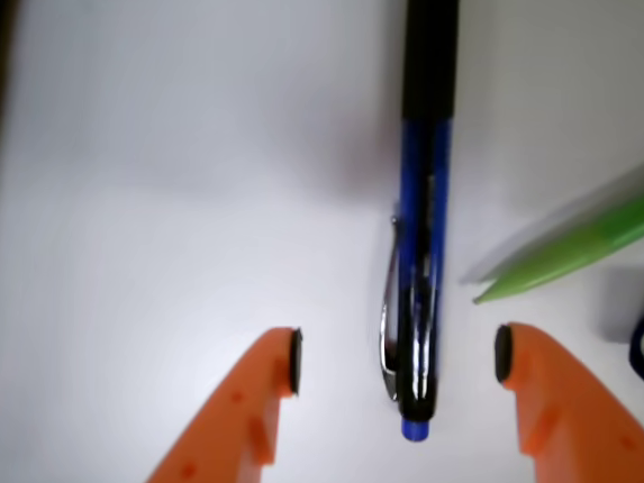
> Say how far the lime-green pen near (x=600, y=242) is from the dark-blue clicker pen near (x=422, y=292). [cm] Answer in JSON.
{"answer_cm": 4.0}
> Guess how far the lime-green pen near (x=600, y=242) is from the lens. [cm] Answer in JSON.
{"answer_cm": 8.1}
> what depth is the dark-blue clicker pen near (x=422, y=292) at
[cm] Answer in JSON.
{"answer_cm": 8.7}
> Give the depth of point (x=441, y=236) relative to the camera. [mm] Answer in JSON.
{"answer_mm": 84}
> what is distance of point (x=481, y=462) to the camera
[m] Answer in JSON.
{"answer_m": 0.105}
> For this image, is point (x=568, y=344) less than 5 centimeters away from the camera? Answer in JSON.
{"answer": false}
